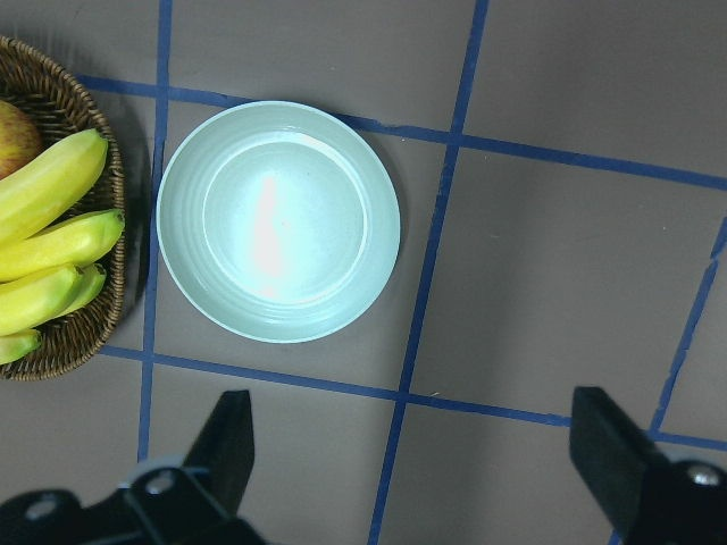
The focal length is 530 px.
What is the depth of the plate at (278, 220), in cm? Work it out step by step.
Real span ~ 19.6 cm
Edges: (157, 221), (399, 221)
Apparent span = 399 - 157 = 242 px
Depth = focal length * real span / apparent span = 530 * 19.6 / 242 = 42.9 cm
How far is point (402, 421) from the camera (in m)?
0.504
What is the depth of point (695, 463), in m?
0.102
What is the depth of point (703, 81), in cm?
41.3
